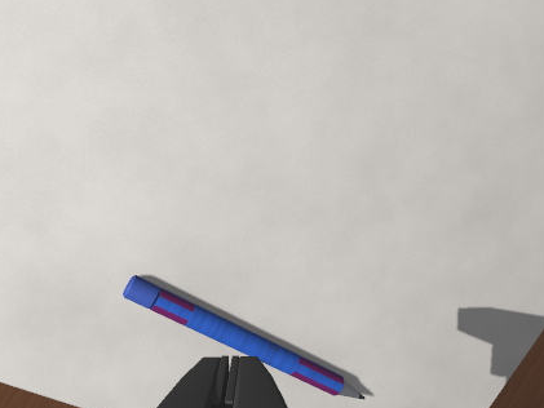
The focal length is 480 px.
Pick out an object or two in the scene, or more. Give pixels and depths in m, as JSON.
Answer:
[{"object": "marker", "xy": [235, 337], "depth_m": 0.221}]

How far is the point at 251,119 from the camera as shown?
8.30 inches

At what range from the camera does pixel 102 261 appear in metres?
0.21

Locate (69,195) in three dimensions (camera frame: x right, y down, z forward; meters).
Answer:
(-0.085, -0.003, 0.205)

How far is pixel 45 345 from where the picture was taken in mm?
217

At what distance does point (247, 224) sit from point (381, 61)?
3.66 inches

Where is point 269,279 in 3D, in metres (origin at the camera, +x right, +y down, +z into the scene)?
(-0.001, 0.036, 0.229)

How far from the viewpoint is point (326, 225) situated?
0.23 m

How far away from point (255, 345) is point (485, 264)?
0.13 metres

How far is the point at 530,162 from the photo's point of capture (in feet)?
0.78

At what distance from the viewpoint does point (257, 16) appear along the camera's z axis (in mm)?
202

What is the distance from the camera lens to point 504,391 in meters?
1.27

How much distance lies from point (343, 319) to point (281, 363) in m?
0.04

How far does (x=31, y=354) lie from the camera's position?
0.22m
